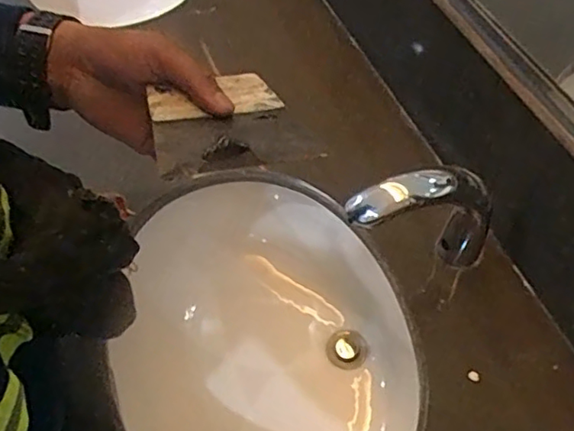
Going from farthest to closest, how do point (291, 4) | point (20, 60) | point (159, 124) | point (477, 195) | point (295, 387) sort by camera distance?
point (291, 4)
point (295, 387)
point (477, 195)
point (20, 60)
point (159, 124)

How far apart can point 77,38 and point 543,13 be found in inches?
38.00

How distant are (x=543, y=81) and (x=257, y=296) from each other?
490mm

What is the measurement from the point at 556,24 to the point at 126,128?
0.928 m

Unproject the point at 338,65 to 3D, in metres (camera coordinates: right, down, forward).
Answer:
(0.083, -0.240, 0.938)

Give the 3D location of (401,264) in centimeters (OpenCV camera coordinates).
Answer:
(13.9, 5.9, 70.7)

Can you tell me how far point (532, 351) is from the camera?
634 millimetres

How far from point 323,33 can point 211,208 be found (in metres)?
0.359

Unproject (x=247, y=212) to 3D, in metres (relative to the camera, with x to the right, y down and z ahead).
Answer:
(-0.057, -0.004, 0.843)

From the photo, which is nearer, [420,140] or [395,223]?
[395,223]

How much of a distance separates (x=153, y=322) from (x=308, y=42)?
52.8 centimetres

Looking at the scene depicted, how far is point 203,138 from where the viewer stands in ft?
1.211

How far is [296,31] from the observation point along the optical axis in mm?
1018

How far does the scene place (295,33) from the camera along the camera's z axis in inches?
40.10

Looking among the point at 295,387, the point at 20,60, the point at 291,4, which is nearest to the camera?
the point at 20,60

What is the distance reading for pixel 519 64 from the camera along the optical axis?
575 millimetres

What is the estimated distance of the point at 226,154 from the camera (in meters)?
0.358

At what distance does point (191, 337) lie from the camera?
80.8 cm

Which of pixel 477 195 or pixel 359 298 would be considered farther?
pixel 359 298

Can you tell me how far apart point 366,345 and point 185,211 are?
1.064 ft

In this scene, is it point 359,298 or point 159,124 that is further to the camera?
point 359,298

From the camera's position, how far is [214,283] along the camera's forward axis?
0.855 metres

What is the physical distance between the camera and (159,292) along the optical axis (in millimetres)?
827
